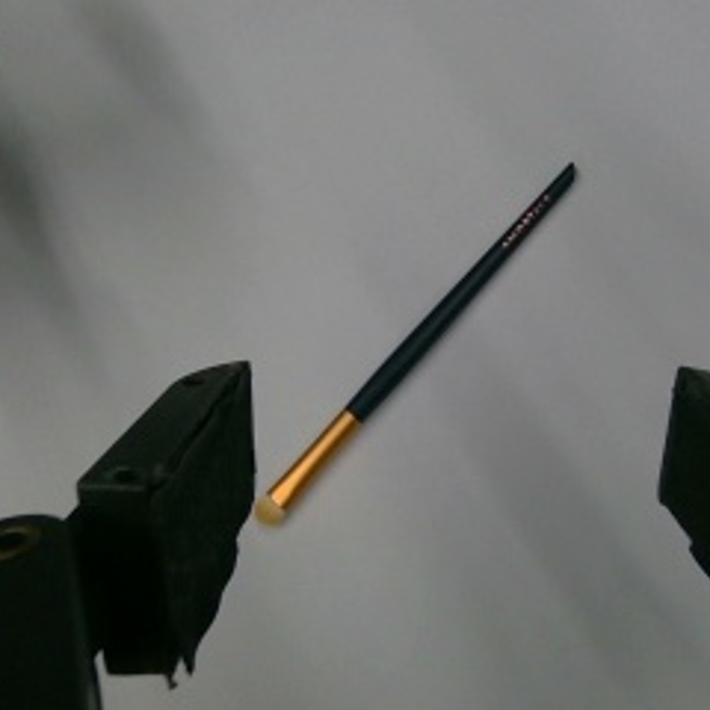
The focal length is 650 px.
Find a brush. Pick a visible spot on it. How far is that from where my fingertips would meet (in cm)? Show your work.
Where the fingertips would meet: at (446, 393), depth ≈ 11.2 cm
Brush: at (421, 347), depth ≈ 20.7 cm
Ahead = object depth − fingertip depth = 20.7 − 11.2 = 9.5 cm
Right of the fingertips ≈ -0.1 cm
Down from the fingertips ≈ -0.9 cm
Distance = √(ahead² + right² + down²) = √(9.5² + (-0.1)² + (-0.9)²) = 9.5 cm
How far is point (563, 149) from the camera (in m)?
0.220
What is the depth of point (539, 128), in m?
0.223
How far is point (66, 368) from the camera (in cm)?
22.8
